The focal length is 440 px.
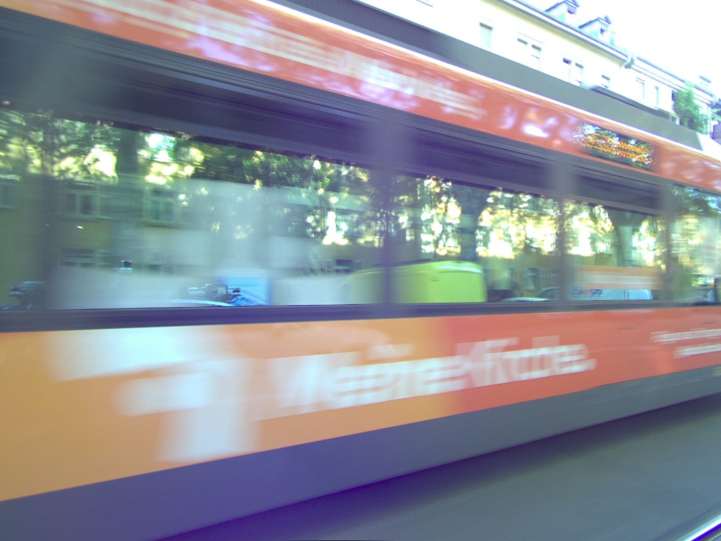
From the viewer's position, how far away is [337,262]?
265 cm

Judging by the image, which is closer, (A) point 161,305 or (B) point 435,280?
(A) point 161,305

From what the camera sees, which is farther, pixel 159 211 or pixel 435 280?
pixel 435 280

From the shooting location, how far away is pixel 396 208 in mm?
2845

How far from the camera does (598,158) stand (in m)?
4.11

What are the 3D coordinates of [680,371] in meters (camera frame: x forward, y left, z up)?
(4.92, -3.43, -1.04)

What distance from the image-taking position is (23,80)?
5.86ft

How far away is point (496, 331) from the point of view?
3.35 metres

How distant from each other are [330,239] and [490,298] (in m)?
1.40

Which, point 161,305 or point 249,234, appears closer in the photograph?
point 161,305

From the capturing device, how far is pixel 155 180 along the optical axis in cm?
208

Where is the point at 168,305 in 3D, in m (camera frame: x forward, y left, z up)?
(2.05, 0.91, -0.16)

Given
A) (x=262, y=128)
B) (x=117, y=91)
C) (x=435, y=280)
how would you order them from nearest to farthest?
1. (x=117, y=91)
2. (x=262, y=128)
3. (x=435, y=280)

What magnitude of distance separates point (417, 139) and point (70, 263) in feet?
7.05

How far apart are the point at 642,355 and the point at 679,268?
130 centimetres

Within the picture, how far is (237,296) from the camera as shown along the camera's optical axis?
7.49 ft

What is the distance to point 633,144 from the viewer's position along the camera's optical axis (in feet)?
14.8

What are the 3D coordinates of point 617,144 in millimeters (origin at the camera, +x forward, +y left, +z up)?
(4389, -2460, 1166)

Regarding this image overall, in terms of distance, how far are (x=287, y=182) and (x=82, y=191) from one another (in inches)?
39.2

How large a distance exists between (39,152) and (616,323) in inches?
178

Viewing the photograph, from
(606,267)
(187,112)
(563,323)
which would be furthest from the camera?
(606,267)

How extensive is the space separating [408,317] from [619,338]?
8.36 feet

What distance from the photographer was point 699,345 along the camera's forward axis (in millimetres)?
5150
